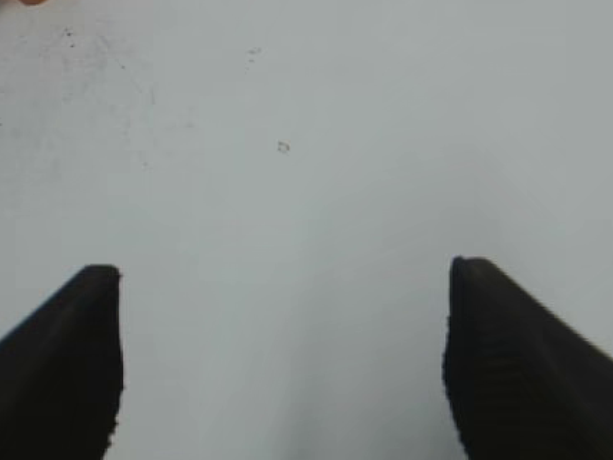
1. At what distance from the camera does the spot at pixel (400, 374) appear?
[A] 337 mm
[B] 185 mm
[A]
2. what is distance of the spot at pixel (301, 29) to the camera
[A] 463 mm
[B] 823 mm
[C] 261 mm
[A]
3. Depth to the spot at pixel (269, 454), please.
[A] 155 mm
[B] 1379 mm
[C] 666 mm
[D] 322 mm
[D]
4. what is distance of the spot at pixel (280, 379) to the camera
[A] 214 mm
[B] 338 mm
[B]
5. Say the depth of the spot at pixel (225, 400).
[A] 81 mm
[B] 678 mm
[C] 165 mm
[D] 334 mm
[D]
